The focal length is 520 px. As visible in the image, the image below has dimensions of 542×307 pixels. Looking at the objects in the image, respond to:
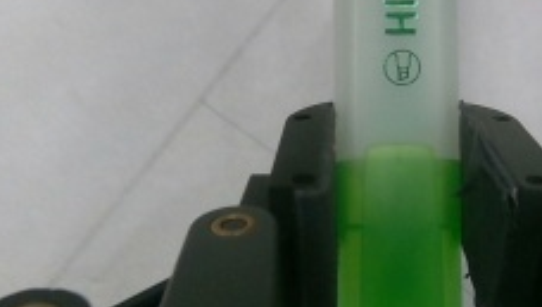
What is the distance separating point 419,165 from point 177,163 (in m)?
0.08

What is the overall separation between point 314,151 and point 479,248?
0.03 metres

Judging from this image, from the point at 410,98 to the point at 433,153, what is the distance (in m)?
0.01

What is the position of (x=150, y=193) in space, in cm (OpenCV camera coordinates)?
(-3.2, 1.1, 14.7)

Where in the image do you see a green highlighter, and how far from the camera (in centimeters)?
[398, 151], 8.8 centimeters

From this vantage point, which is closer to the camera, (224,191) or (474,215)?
(474,215)

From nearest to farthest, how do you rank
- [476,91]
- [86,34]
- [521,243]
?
[521,243] → [476,91] → [86,34]

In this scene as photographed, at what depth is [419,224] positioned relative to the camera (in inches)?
3.37

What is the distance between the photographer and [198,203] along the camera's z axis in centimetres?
14.4

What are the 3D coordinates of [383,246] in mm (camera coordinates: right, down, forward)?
(19, 16, 86)

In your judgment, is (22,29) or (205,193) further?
(22,29)

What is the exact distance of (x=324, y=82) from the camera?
146 mm

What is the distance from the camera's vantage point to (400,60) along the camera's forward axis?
90 millimetres

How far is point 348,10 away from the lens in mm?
94

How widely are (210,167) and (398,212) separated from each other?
7.1cm

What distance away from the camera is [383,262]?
86mm

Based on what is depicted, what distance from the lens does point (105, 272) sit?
0.14 metres

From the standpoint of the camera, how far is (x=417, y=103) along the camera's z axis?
89mm
